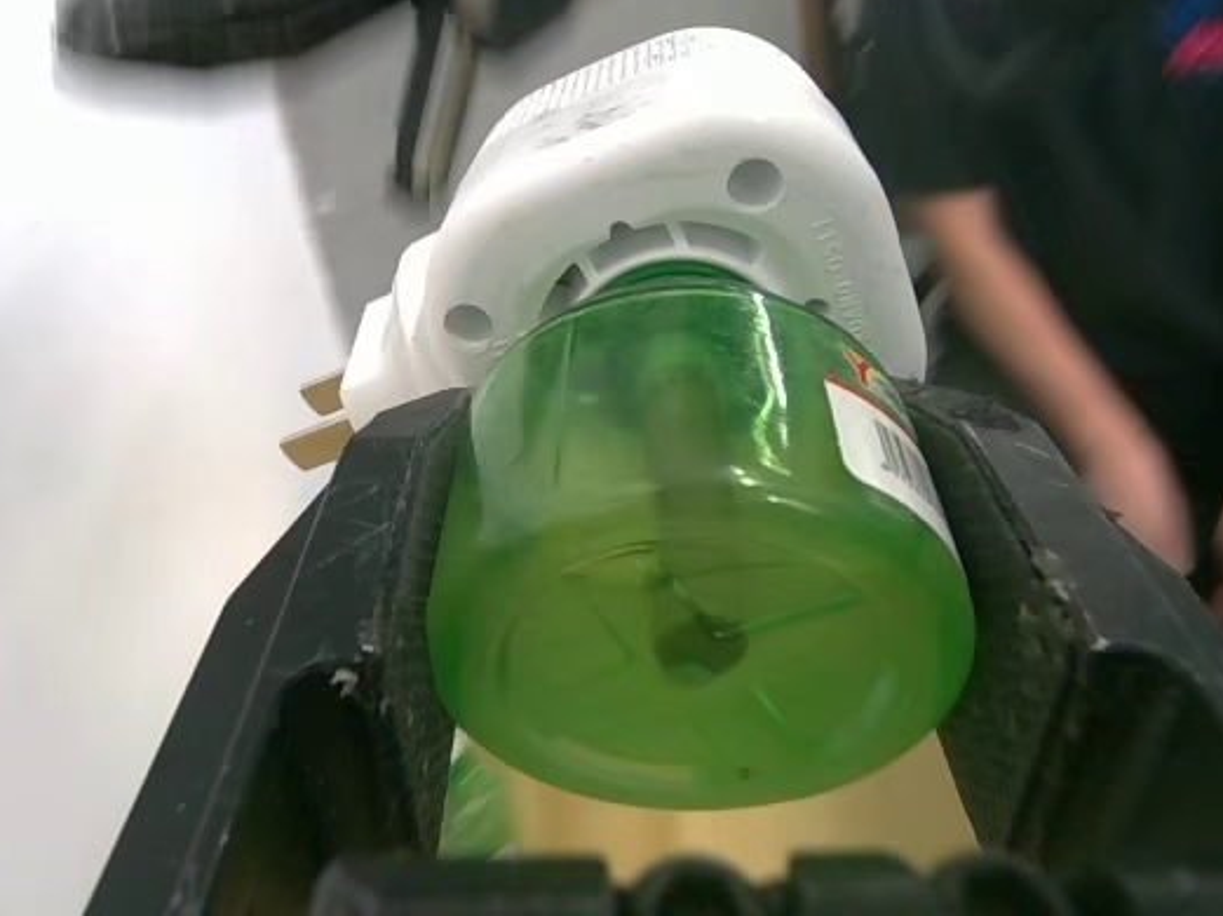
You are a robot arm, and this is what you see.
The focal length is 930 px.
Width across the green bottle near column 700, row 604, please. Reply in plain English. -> Around 4.3 cm, I'd say.
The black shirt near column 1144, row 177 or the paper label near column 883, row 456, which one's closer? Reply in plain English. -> That's the paper label.
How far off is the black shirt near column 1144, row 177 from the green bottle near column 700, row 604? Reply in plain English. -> Around 95.8 cm, point to point.
